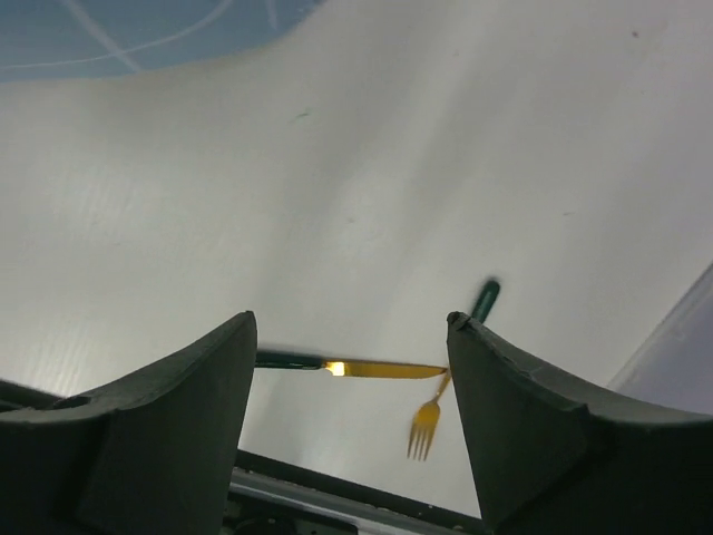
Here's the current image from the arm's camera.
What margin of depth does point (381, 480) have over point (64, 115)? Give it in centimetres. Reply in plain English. By about 16 cm.
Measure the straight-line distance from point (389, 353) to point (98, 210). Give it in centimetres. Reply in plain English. roughly 26 cm
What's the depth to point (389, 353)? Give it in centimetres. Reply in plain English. Maybe 39 cm.
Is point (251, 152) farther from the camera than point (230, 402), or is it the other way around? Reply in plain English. It's point (251, 152).
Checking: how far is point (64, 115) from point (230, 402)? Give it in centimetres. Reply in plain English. Looks like 27 cm.
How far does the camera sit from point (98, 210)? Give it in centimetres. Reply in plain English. I'd estimate 32 cm.
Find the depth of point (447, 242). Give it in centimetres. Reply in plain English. The camera is 35 cm from point (447, 242).
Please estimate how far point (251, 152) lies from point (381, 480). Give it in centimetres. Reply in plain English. That's roughly 35 cm.
